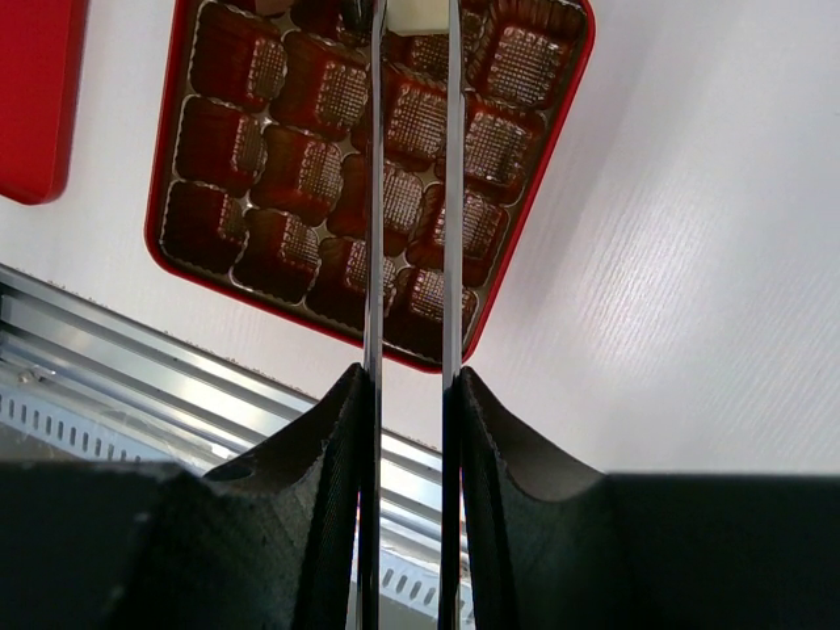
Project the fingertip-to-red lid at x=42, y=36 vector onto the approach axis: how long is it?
About 9.4 inches along the axis.
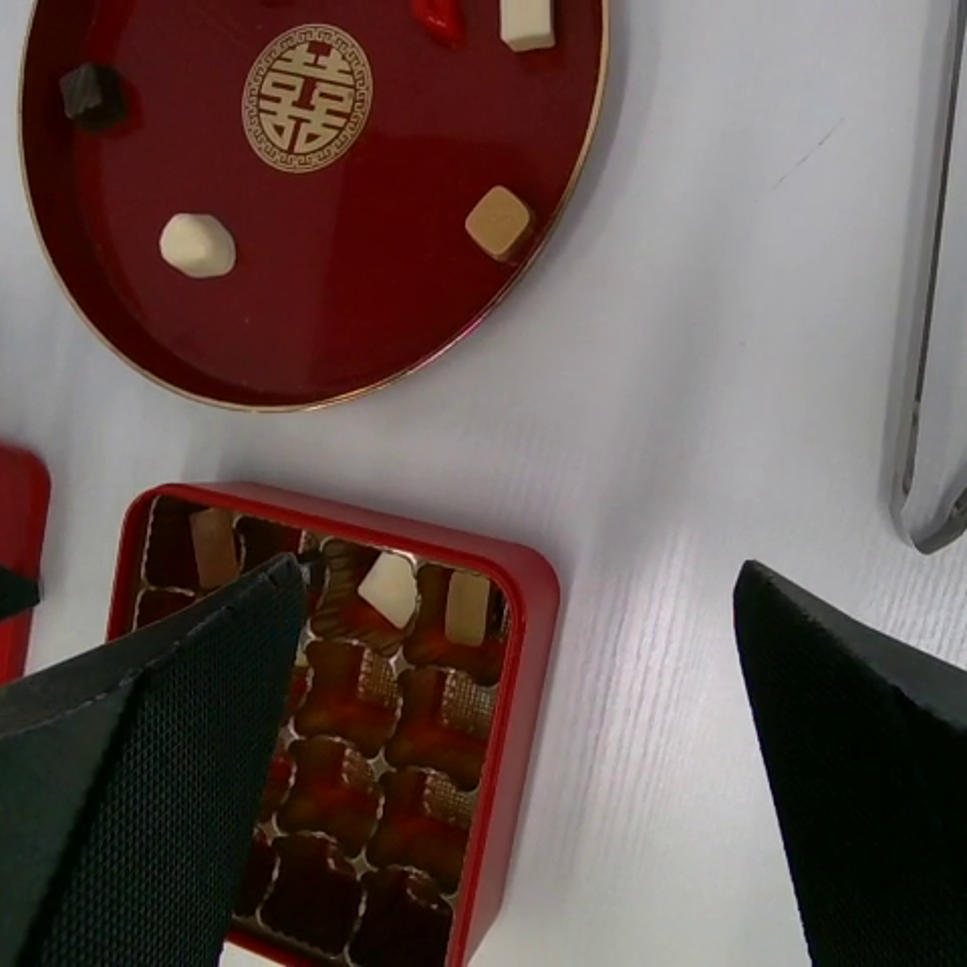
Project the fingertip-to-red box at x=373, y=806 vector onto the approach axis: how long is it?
About 1.2 inches along the axis.
